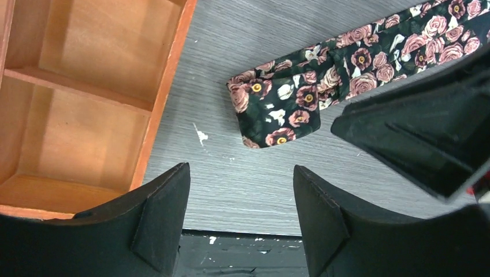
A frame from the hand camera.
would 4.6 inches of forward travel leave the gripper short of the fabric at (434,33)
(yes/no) Yes
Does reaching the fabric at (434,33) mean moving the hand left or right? Right
